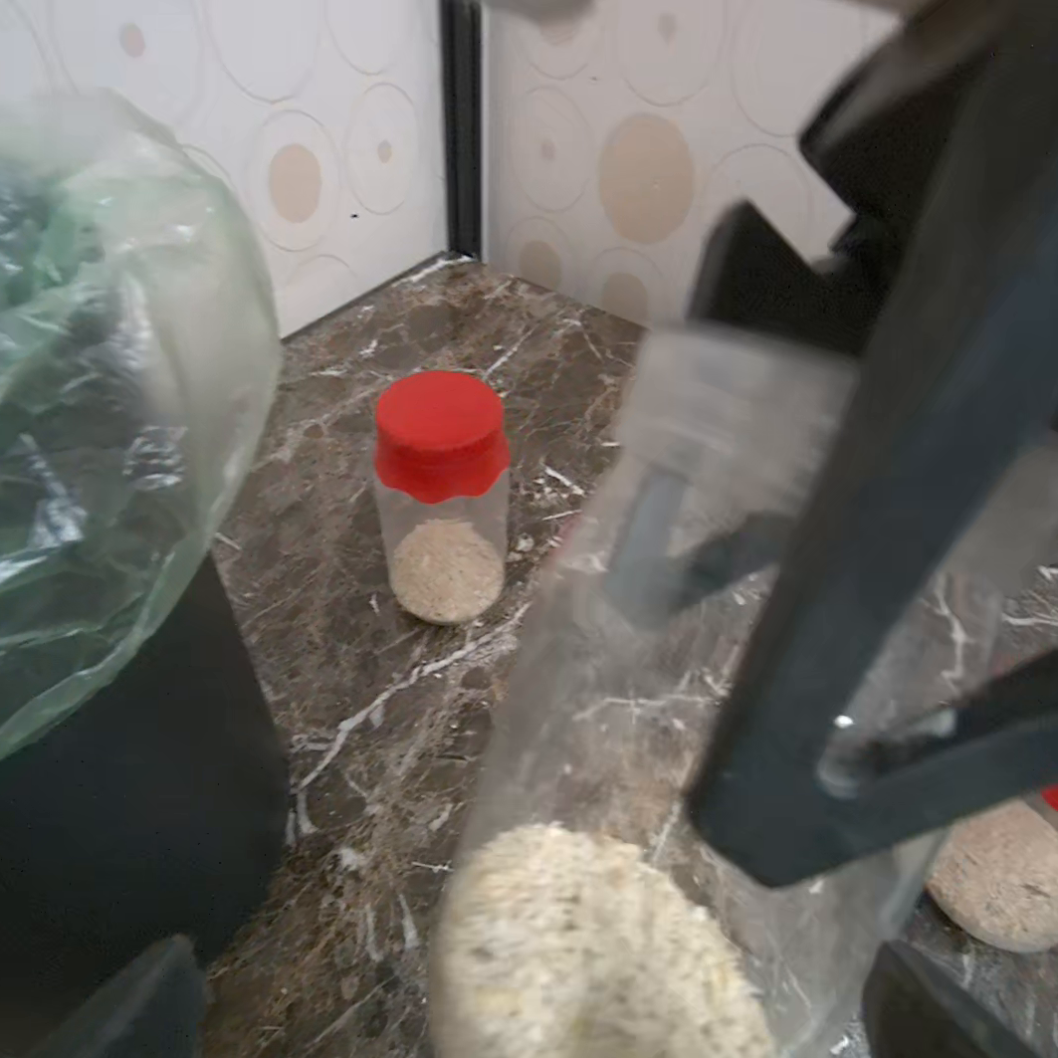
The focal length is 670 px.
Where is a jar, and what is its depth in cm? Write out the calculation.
Position in the image: (437, 411)
Edges: (441, 371), (441, 623)
Size in pixels = 623 − 371 = 252 px
Physical size ≈ 13.7 cm
Depth = focal length × physical size / size in pixels = 670 × 13.7 / 252 = 36.4 cm
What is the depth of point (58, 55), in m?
0.427
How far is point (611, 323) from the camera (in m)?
0.659
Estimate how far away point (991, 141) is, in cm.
5.5
